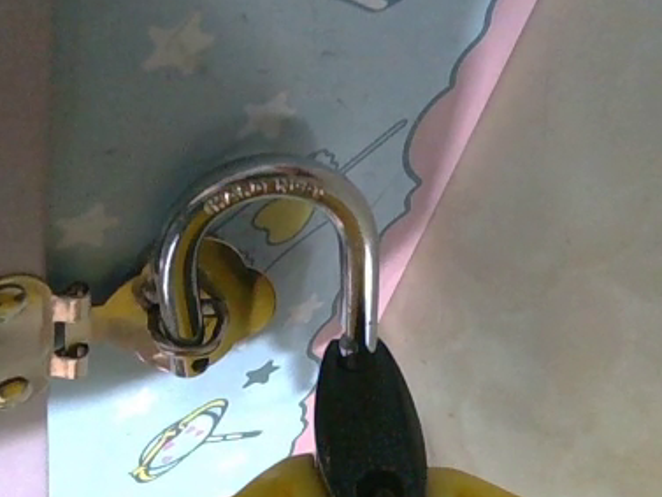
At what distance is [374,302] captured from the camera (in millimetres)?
92

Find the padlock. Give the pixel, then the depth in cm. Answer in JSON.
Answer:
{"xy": [367, 432], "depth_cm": 8.5}

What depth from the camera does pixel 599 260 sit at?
0.086 m

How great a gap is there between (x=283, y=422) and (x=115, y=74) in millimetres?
92

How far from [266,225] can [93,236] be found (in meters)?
0.023

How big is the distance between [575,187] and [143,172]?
0.174ft

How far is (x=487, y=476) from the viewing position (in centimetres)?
11.2

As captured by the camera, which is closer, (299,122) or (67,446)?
(299,122)

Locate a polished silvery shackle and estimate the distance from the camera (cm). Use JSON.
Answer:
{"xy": [325, 194], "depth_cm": 8.1}

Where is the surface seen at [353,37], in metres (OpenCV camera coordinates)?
(0.003, -0.023, 0.075)

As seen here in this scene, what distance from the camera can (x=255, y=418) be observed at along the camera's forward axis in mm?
132

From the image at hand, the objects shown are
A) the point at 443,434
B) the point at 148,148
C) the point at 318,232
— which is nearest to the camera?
the point at 148,148

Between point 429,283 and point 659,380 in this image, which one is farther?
point 429,283

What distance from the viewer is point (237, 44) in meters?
0.068

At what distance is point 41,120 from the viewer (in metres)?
0.062

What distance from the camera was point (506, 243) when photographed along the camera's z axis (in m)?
0.099

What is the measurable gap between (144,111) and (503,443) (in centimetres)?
7.4

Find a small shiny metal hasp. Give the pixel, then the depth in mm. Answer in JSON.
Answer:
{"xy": [9, 346], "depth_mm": 78}

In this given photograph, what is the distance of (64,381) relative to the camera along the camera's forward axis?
0.301 feet

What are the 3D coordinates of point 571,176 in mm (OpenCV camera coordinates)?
(31, -9, 87)
